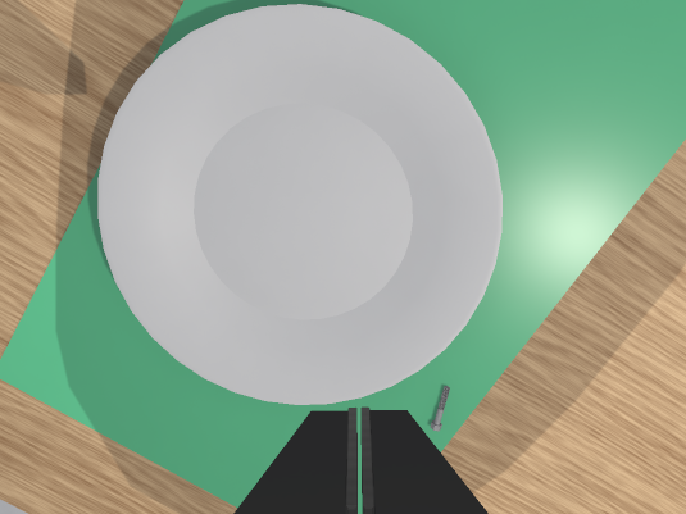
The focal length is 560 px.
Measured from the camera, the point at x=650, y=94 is 30.5 cm away.
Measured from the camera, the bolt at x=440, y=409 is 35.5 cm away.
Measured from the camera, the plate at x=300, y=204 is 32.6 cm away.
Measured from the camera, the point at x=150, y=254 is 32.7 cm away.
